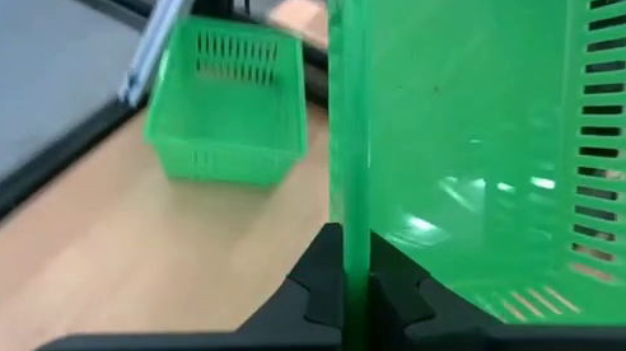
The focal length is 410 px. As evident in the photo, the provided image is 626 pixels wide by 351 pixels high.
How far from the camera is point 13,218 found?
0.276 m

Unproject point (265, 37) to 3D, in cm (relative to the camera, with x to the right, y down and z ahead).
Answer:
(-4.5, -12.9, 38.2)

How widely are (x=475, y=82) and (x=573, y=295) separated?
11.1cm

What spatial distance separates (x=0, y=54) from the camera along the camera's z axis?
1370mm

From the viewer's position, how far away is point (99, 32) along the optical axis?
5.098ft

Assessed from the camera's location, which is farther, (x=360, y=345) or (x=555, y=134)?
(x=555, y=134)

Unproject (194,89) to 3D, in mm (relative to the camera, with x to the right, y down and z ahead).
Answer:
(-113, -81, 384)

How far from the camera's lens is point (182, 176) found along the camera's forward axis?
1.059 ft

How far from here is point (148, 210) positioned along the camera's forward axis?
0.300 metres

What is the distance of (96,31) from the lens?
155.0 cm

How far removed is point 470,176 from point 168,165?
22.0cm

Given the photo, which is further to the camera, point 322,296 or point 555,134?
point 555,134

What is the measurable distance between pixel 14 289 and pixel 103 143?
13.0cm

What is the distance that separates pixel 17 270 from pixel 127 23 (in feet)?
5.337

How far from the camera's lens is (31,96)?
1.275m

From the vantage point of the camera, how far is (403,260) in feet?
0.265

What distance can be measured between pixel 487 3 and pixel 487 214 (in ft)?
0.320

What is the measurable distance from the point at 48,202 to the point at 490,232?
0.291 metres

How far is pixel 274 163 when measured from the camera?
12.52 inches

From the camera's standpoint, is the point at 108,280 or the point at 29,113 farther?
the point at 29,113

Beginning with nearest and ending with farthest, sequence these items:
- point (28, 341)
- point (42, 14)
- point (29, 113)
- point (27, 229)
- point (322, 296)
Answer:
point (322, 296) → point (28, 341) → point (27, 229) → point (29, 113) → point (42, 14)

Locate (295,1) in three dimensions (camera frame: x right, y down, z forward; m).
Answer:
(-0.022, -0.220, 0.516)

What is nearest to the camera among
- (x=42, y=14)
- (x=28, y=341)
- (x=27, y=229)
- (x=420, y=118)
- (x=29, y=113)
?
(x=420, y=118)
